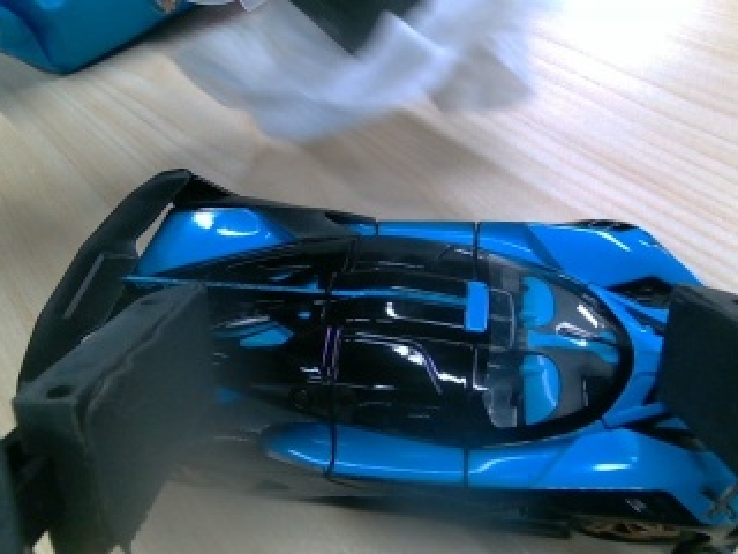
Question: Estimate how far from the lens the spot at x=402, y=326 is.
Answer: 9.6 cm

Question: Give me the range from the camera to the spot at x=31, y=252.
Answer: 16.5 cm

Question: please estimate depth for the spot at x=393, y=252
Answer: 10.7 cm

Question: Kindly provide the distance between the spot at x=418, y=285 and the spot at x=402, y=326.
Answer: 0.9 cm

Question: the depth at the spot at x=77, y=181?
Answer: 18.5 cm

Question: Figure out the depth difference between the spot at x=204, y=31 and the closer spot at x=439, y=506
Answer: 14.8 cm

